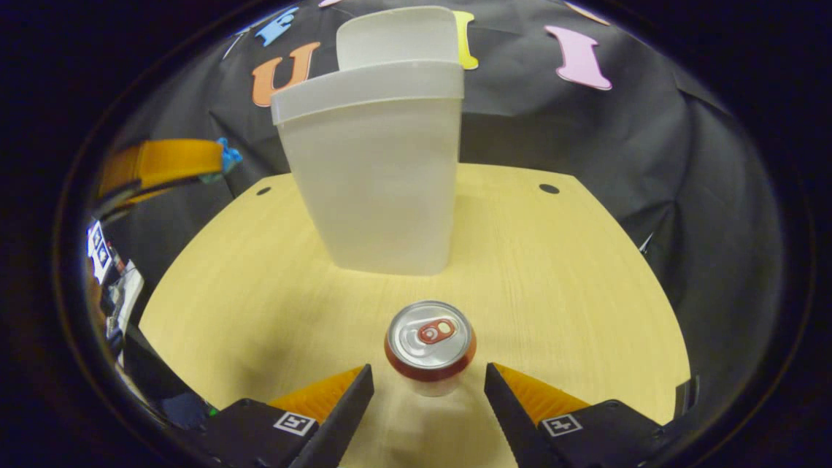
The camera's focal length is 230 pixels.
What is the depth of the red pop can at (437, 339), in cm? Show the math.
True span ≈ 5.7 cm
Edge pixels: (385, 350), (473, 332)
Span in pixels = √((473 − 385)² + (350 − 332)²) = 90 px
Depth = focal length × true span / span in pixels = 230 × 5.7 / 90 = 14.6 cm
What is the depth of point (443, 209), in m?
0.237
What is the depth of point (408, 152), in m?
0.184
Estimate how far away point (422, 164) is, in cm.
19.4
